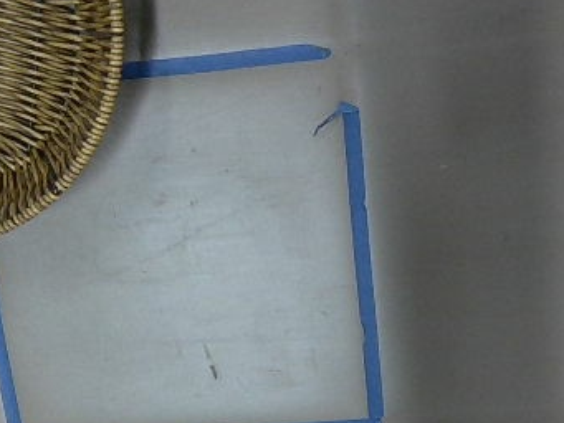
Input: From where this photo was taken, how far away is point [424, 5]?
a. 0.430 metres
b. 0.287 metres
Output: a
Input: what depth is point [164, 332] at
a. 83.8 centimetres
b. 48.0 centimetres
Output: b
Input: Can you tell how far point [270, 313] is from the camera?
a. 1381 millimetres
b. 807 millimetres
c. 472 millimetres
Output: c
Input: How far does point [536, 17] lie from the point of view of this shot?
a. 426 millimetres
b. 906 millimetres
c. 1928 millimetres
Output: a
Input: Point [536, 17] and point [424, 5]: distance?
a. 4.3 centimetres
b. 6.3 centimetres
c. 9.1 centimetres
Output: b
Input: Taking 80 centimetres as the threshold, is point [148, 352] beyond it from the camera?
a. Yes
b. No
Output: b
